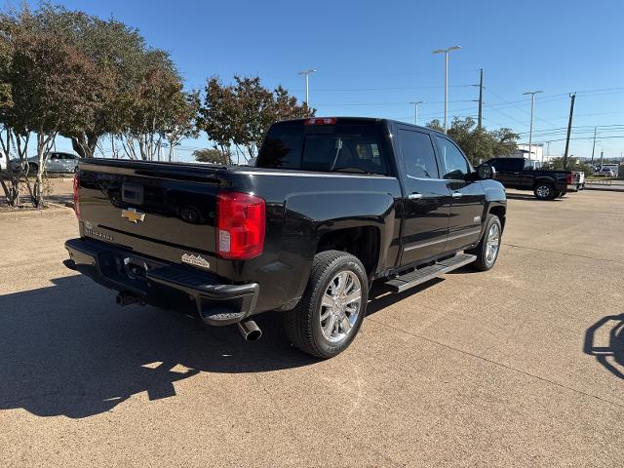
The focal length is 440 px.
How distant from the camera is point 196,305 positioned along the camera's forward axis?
9.23 ft

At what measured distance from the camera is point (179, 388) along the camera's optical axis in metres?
3.13

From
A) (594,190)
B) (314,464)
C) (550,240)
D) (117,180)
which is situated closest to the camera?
(314,464)

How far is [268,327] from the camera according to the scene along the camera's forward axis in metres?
4.23

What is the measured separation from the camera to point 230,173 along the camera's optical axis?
273 centimetres

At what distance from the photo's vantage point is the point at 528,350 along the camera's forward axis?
153 inches

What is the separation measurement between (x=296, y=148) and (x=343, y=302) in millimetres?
1941

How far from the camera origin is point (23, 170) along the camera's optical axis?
11.3 metres

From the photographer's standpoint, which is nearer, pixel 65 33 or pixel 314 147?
pixel 314 147

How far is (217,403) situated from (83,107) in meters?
9.77

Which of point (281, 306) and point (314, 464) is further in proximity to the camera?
point (281, 306)

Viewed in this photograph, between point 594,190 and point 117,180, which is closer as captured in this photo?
point 117,180

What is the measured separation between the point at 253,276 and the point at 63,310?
2710 millimetres

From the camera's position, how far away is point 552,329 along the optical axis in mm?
4375

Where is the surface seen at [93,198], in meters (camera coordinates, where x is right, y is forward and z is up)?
(-1.84, 3.74, 0.30)

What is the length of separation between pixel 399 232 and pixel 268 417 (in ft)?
6.93

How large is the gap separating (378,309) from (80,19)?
21995 mm

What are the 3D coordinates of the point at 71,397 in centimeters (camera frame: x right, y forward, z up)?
(-160, 296, -108)

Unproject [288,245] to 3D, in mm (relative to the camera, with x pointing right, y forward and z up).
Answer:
(-163, 3035, -76)

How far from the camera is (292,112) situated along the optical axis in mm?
19312

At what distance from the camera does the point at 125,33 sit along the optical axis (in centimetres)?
2173

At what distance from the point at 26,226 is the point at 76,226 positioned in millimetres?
938

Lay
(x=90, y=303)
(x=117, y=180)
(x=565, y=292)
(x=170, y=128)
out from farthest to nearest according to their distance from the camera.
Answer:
1. (x=170, y=128)
2. (x=565, y=292)
3. (x=90, y=303)
4. (x=117, y=180)
